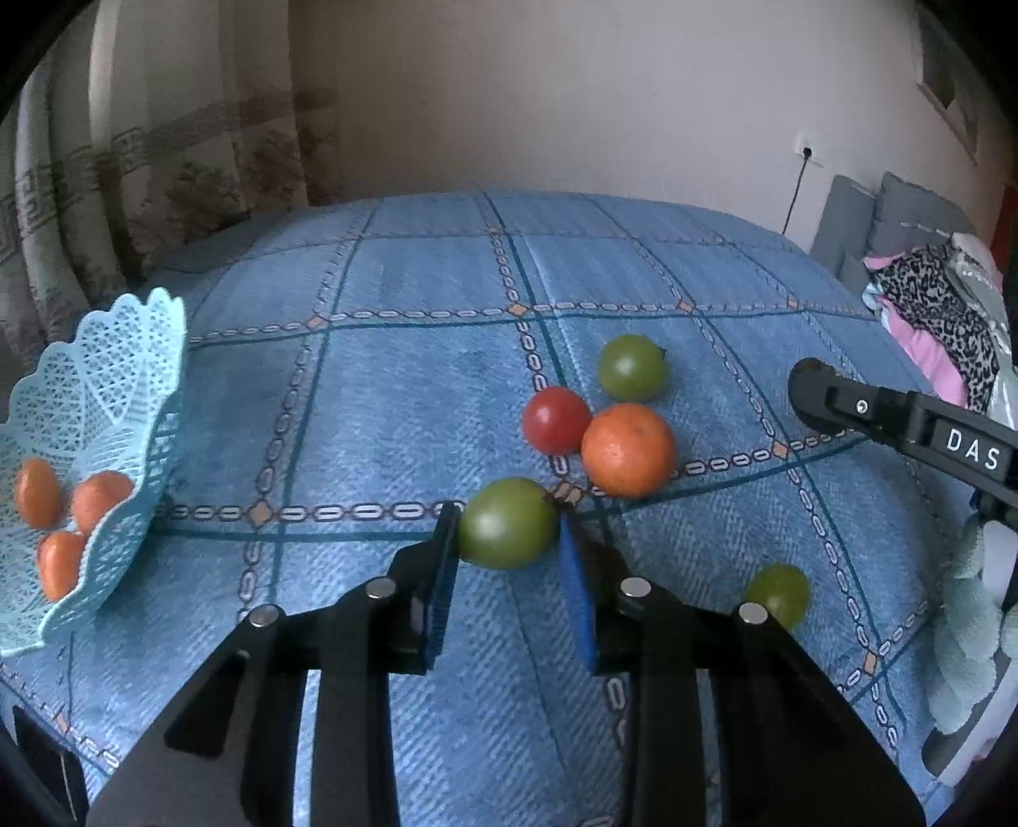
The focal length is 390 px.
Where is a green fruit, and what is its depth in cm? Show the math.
Pixel: (510, 521)
Opposite edges: (508, 478), (508, 568)
Span in pixels = 568 − 478 = 90 px
True span ≈ 2.7 cm
Depth = focal length × true span ÷ span in pixels = 390 × 2.7 ÷ 90 = 11.7 cm
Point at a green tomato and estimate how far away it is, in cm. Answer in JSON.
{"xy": [779, 587], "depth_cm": 10.3}
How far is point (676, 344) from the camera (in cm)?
22.7
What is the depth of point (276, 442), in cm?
15.8
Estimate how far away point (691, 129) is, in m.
0.83
